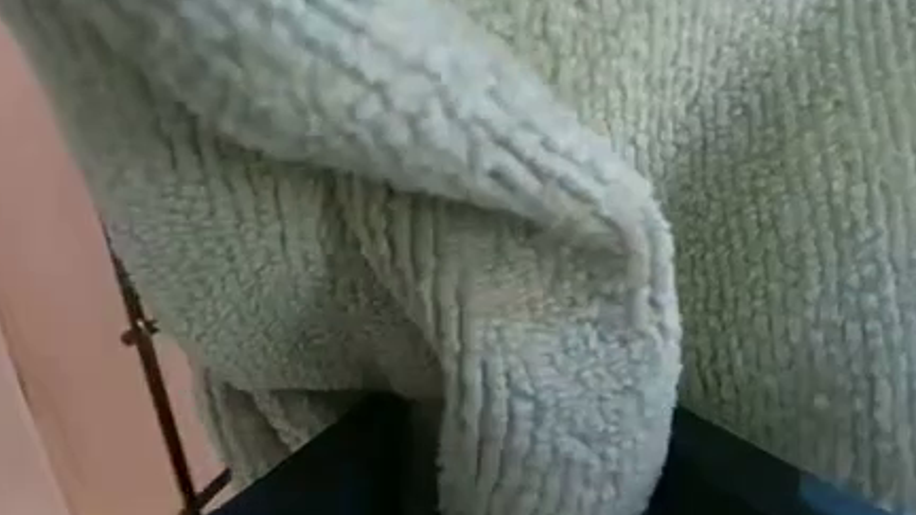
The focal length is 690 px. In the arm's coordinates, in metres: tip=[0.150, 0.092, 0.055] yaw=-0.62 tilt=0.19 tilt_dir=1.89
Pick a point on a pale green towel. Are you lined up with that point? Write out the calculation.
Pale green towel: at (552, 424)
Spot straight below the gripper: (513, 416)
Gap right in the picture ≈ 0.006 m
Gap up in the picture ≈ 0.013 m
Picture right, in the arm's axes = (cos(yaw), sin(yaw)) = (cos(-0.62), sin(-0.62)) = (0.814, -0.581)
Picture up, in the arm's axes = (-sin(yaw), cos(yaw)) = (0.581, 0.814)
Move = gap right × picture right + gap up × picture up = 0.006 × (0.814, -0.581) + 0.013 × (0.581, 0.814) = (0.012, 0.007) m
Target = tip + move = (0.150, 0.092) + (0.012, 0.007) = (0.162, 0.099) m
Distance to move = √(0.012² + 0.007²) = 0.014 m
Lined up (within 0.02 m)? 0.014 < 0.02, so yes
